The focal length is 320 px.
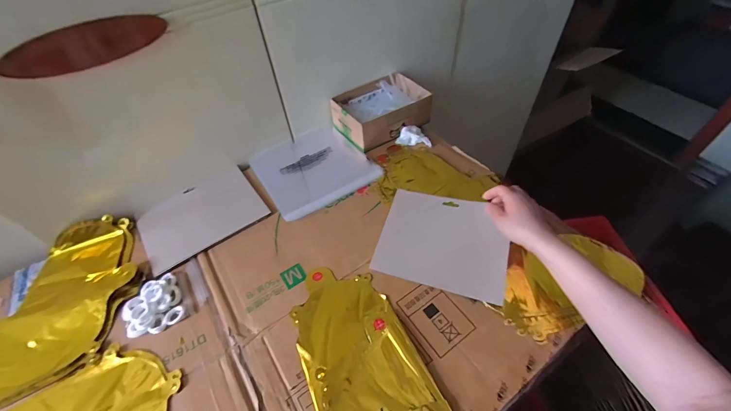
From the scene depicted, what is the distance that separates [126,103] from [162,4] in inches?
7.73

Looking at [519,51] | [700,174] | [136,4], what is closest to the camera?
[136,4]

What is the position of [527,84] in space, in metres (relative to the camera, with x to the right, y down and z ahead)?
(0.631, -0.472, 1.248)

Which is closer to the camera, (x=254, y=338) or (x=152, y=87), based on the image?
(x=254, y=338)

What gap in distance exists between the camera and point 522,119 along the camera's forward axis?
1347mm

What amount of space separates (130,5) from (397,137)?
0.54 m

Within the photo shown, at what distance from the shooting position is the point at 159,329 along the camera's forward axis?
44.4 centimetres

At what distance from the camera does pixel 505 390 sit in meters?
0.39

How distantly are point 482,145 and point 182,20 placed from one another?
126.3 centimetres

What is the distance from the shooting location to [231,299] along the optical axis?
0.47 meters

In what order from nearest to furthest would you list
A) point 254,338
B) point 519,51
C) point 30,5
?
1. point 254,338
2. point 30,5
3. point 519,51

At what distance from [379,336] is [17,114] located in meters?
0.61

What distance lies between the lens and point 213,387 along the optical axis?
15.54 inches

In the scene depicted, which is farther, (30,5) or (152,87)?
(152,87)

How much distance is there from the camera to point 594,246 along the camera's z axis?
501 millimetres

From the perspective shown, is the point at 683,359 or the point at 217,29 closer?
the point at 683,359

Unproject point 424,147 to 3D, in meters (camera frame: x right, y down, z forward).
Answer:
(0.123, -0.122, 0.672)

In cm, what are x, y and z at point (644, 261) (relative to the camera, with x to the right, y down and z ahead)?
(153.8, 30.9, 176.5)

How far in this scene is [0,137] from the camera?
1.477 feet

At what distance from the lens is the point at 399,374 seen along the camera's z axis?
396 mm

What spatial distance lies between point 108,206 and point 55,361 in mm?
256

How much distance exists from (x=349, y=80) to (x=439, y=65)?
0.794ft

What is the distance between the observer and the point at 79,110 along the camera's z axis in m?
0.54
